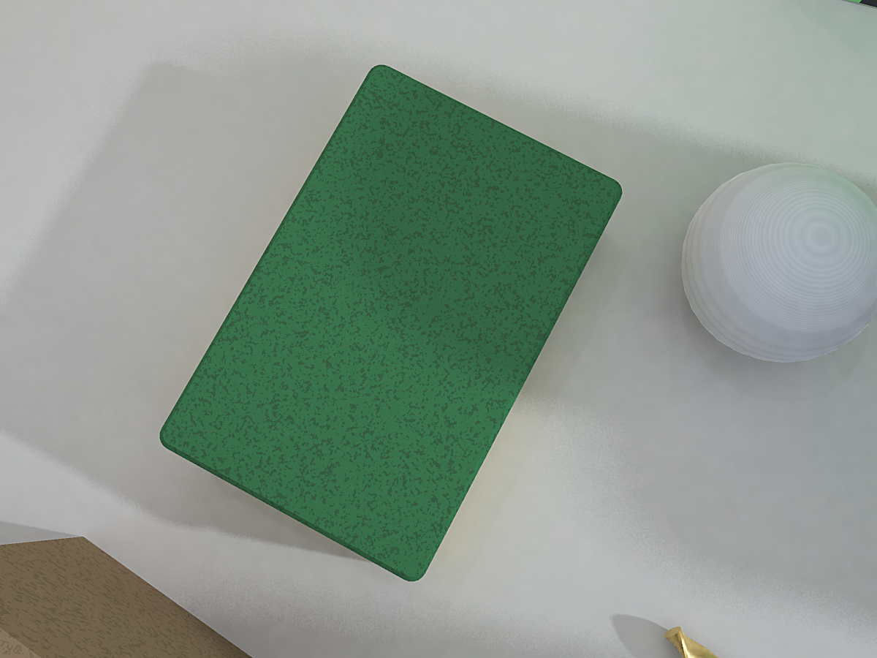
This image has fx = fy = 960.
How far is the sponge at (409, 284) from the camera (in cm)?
19.8
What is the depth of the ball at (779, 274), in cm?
19.8
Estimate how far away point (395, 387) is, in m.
0.20
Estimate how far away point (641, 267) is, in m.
0.23
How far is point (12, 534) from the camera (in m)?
0.22
